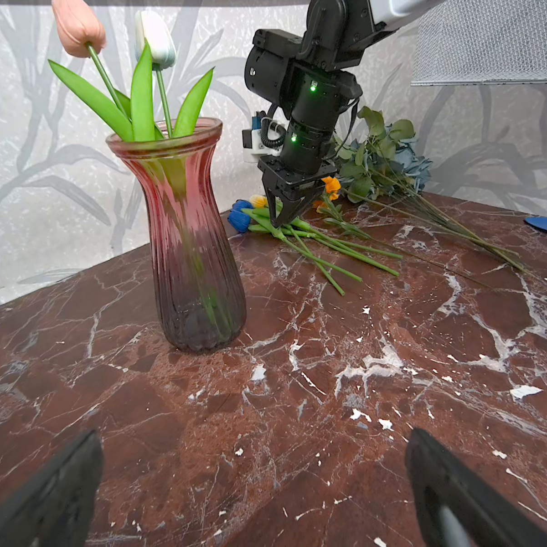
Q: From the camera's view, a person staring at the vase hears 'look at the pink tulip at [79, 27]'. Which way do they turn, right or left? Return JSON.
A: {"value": "left"}
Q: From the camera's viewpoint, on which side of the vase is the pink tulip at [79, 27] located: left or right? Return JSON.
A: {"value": "left"}
